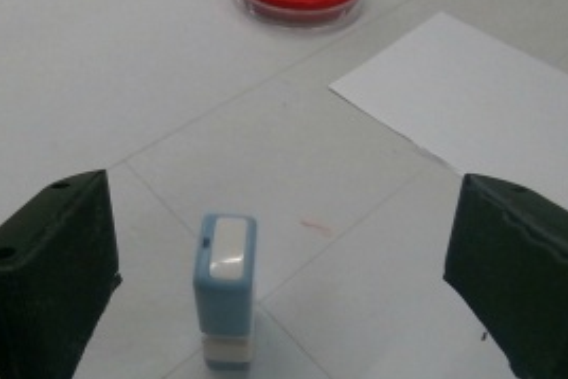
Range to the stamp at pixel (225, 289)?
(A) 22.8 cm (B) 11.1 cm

B

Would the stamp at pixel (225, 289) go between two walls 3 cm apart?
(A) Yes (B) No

A

